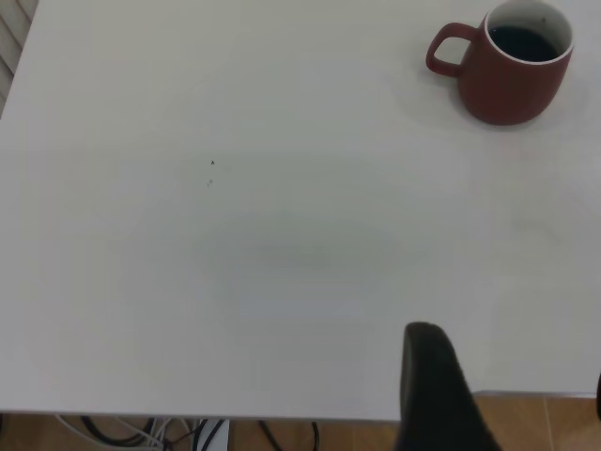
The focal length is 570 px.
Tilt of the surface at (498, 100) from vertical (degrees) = 3
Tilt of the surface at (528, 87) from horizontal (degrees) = 87
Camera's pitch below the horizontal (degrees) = 65
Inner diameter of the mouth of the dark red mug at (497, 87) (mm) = 70
